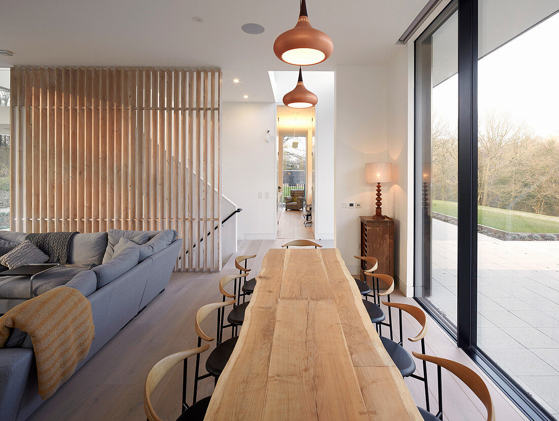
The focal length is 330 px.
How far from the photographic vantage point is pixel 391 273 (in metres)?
4.48

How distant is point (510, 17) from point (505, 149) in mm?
873

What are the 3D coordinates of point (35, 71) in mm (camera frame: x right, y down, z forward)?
(-3822, -2184, 5184)

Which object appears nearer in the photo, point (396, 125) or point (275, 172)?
point (396, 125)

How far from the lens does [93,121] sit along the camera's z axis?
5207mm

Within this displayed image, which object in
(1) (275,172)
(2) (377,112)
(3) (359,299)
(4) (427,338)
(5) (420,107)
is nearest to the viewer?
(3) (359,299)

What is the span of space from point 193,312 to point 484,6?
12.7 ft

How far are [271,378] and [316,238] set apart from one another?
7.05 meters

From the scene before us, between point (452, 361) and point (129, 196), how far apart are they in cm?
504

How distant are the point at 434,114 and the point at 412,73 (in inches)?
33.1

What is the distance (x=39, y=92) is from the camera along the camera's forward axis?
5195mm

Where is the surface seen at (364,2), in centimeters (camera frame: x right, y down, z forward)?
(84, -205, 325)

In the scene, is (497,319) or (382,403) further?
(497,319)

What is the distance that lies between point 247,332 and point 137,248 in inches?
95.1

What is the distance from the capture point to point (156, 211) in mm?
5328

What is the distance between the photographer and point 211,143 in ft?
17.2

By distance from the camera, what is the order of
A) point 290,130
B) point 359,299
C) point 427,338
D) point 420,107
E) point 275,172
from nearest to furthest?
point 359,299 → point 427,338 → point 420,107 → point 275,172 → point 290,130

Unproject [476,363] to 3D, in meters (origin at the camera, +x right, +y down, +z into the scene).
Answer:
(1.53, 1.19, 2.57)

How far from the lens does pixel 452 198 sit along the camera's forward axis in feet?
10.2

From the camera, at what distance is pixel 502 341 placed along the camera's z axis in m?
2.35

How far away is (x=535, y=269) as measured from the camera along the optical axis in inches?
79.2

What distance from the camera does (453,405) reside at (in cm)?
206

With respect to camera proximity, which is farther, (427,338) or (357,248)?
(357,248)
